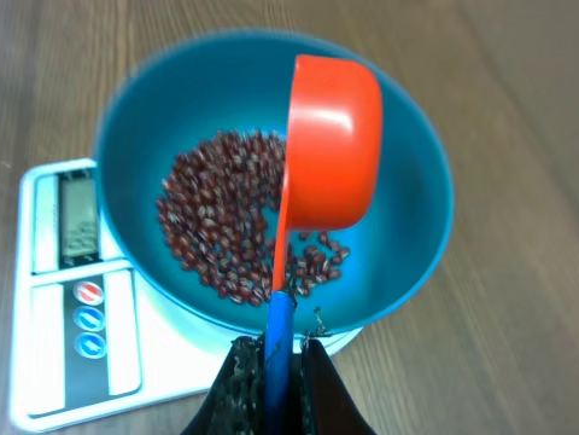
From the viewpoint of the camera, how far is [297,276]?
218 millimetres

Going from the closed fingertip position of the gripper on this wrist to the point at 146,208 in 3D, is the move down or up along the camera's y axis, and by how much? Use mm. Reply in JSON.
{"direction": "up", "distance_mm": 39}

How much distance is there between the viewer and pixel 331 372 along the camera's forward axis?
0.074m

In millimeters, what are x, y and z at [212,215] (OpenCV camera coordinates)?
(-43, -1, 223)

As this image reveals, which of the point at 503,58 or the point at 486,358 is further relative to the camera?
the point at 503,58

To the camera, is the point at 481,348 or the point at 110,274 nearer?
the point at 110,274

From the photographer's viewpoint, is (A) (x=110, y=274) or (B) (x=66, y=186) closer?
(A) (x=110, y=274)

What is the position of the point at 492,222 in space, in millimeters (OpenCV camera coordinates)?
(169, 5, 324)

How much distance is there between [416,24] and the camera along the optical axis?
43.5cm

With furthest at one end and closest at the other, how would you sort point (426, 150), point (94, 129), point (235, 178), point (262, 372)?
point (94, 129) > point (235, 178) > point (426, 150) > point (262, 372)

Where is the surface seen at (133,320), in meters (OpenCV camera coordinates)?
(-0.085, 0.056, 0.214)

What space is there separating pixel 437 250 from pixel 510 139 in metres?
0.269

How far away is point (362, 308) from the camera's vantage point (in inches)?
7.43

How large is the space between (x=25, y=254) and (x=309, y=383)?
0.725ft

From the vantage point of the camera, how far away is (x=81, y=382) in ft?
0.652

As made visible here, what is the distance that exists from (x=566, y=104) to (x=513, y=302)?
0.666ft

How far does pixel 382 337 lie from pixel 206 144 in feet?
0.558

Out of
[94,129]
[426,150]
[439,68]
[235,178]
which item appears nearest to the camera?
[426,150]

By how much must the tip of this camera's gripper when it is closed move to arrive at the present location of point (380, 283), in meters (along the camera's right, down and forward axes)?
(0.047, 0.000, 0.108)

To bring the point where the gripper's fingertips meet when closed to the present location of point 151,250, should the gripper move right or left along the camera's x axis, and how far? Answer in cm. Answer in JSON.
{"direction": "left", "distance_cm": 7.1}

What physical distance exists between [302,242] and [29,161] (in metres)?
0.196

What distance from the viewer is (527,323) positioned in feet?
0.941

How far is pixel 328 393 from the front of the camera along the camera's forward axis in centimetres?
6.5

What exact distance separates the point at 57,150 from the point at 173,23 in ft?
0.537

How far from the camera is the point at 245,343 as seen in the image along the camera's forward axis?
0.268 ft

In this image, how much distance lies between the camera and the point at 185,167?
0.234 m

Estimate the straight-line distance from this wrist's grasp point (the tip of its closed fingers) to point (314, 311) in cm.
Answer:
11.9
